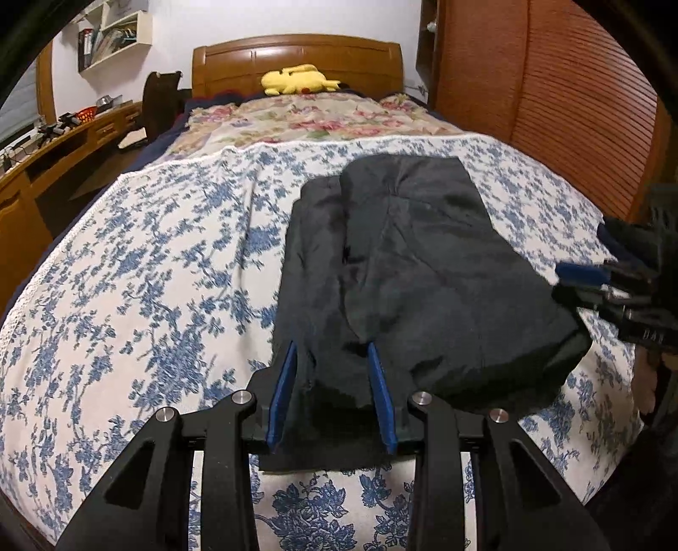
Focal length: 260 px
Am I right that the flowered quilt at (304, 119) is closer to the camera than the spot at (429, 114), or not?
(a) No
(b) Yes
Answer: (b)
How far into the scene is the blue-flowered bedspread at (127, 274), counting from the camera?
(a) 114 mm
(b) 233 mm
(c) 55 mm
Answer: (b)
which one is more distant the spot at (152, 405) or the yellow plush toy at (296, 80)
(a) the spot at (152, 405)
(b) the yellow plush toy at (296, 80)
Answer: (b)
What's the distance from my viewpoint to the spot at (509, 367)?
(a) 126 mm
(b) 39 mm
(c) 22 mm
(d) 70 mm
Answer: (a)
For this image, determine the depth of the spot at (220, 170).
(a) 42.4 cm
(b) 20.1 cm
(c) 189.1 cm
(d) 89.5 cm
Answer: (a)
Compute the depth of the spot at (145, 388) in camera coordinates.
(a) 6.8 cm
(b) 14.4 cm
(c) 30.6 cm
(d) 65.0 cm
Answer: (b)
